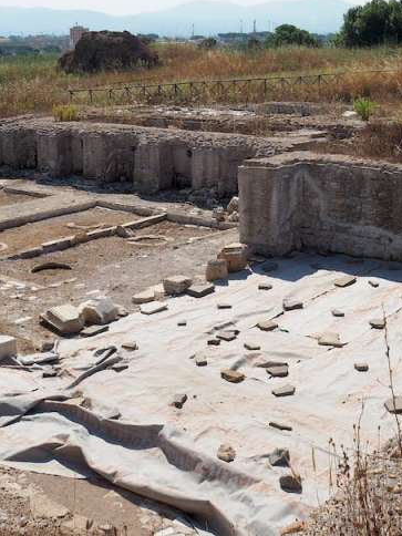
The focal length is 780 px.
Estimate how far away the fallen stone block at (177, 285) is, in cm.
877.3
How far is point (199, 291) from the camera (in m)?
8.789
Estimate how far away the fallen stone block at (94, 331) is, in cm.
779.3
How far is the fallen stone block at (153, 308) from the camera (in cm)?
830.5
